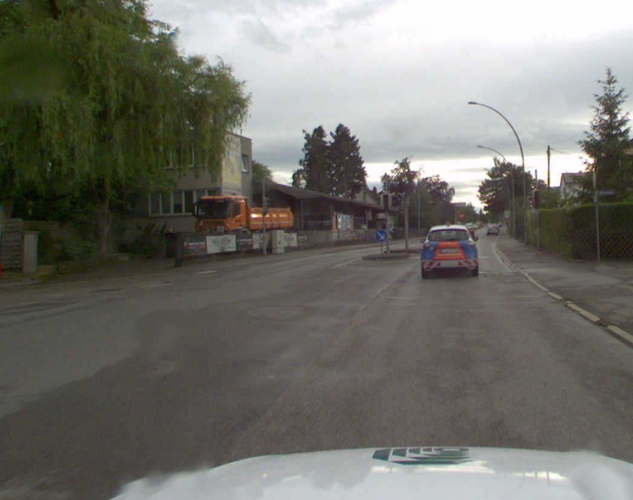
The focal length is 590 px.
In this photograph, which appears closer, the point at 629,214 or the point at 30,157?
the point at 629,214

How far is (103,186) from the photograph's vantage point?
1420 inches

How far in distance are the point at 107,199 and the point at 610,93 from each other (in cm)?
2874

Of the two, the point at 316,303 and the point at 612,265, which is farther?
the point at 612,265

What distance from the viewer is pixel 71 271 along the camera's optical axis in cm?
2703

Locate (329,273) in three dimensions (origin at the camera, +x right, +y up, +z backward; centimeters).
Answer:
(56, -73, -1905)

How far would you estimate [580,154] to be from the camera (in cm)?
2867

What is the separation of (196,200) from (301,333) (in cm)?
3451

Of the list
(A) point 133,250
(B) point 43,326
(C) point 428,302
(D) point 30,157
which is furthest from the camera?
(A) point 133,250

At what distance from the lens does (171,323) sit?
10.1 metres

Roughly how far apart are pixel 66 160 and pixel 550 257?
18376 millimetres

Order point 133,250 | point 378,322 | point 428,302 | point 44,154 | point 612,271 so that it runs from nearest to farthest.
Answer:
point 378,322 < point 428,302 < point 612,271 < point 44,154 < point 133,250

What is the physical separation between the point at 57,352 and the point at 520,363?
226 inches

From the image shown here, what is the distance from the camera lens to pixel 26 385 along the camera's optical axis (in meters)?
6.45

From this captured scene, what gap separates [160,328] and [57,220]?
2612 cm

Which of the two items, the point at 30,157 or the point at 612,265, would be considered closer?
the point at 612,265

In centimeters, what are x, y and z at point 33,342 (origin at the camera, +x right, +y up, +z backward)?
(-383, -124, -905)

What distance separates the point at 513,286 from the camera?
13.4 meters

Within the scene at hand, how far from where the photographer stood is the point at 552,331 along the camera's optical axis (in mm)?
7763

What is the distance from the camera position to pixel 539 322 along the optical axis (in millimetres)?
8667

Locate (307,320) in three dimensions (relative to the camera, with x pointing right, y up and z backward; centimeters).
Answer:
(-6, -112, -980)

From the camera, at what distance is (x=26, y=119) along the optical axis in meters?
23.6

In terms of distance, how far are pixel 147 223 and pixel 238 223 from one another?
11226mm
